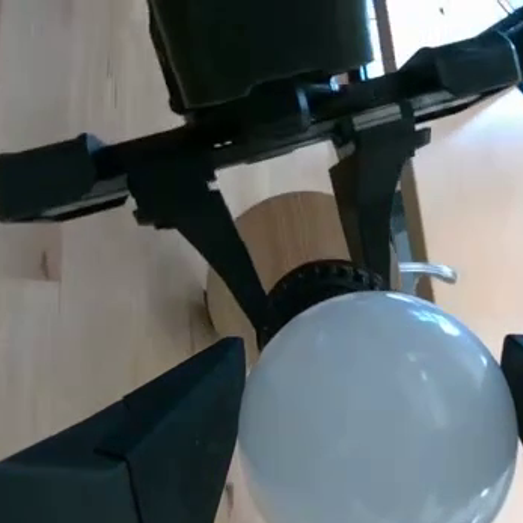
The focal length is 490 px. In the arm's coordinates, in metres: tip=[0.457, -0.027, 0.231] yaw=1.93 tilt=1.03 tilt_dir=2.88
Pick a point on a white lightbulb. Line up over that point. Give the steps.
White lightbulb: pixel (377, 394)
Where the gripper would land: (378, 354)
Error right in the picture: about -0.014 m
Error up in the picture: about -0.012 m
Picture right, in the arm's axes = (cos(yaw), sin(yaw)) = (cos(1.93), sin(1.93)) = (-0.352, 0.936)
Picture up, in the arm's axes = (-sin(yaw), cos(yaw)) = (-0.936, -0.352)
Move = error right * picture right + error up * picture up = -0.014 * (-0.352, 0.936) + (-0.012) * (-0.936, -0.352) = (0.016, -0.009) m
Goal = tip + move = (0.457, -0.027) + (0.016, -0.009) = (0.473, -0.036) m
Distance to move = sqrt(0.016^2 + (-0.009)^2) = 0.018 m
Lined up already (within 0.02 m)? 0.018 < 0.02, so yes
